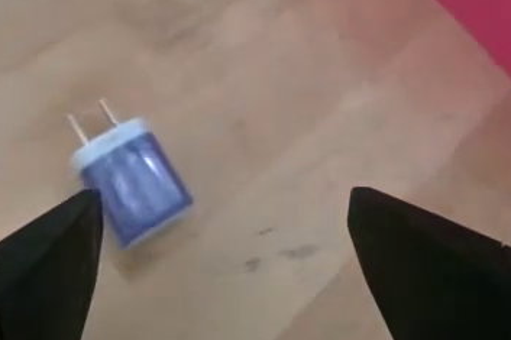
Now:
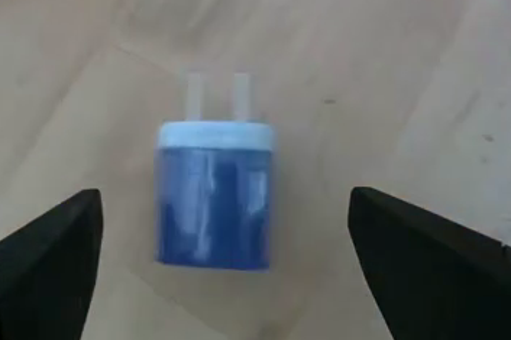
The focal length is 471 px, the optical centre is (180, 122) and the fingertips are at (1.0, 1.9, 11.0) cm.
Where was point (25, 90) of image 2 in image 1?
[27, 34]
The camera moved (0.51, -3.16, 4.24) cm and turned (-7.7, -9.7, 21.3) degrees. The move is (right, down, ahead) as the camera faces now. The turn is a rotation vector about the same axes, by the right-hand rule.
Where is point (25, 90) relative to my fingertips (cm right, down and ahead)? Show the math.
Match in image 1: (27, 34)
Lens distortion: small
With the camera's turn undone = (27, 34) rotated by (7.7, 9.7, -21.3) degrees = (75, 20)
Shift in y = 20 - 90 = -70 px
Pixels from centre = 20 - 122 = -102 px
Depth = (focal length * move down - pixels from centre * move ahead) / shift = (471 * (-3.16) - (-102) * 4.24) / (-70) = (-1488.36 - (-432.48)) / (-70) = -1055.88 / (-70) = 15.1 cm
Right of the camera = (x - centre x) * depth / focal length = (25 - 180) * 15.1 / 471 = -5.0 cm
Down from the camera = (y - centre y) * depth / focal length = (90 - 122) * 15.1 / 471 = -1.0 cm
Offset = (right, down, depth) - fingertips = (-5.0, -1.0, 15.1) - (1.0, 1.9, 11.0) = (-6.0, -2.9, 4.1) cm
If I closed now, would that point be between the fingertips? no
